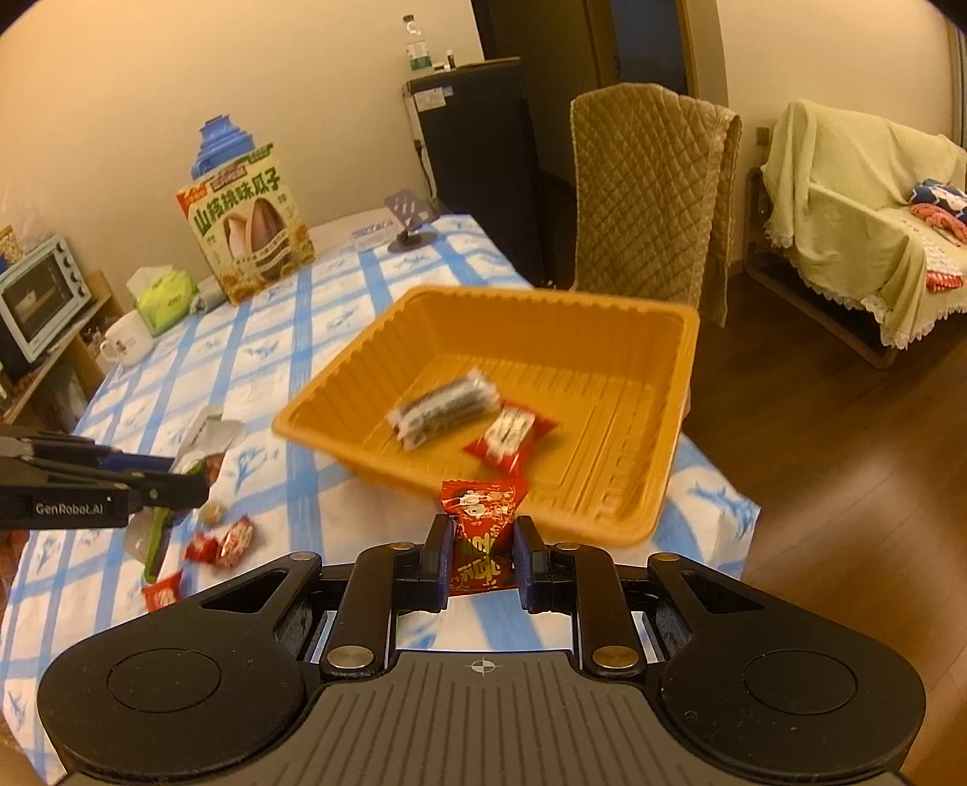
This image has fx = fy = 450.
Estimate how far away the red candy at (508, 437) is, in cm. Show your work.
True size ~ 5.0 cm
Opposite edges: (489, 465), (529, 409)
Size in the image = sqrt((529 - 489)**2 + (465 - 409)**2) = 69 px
Depth = focal length * true size / size in the image = 450 * 5.0 / 69 = 32.6 cm
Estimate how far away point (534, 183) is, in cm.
112.2
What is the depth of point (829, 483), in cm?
101.3
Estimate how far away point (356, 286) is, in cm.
63.6
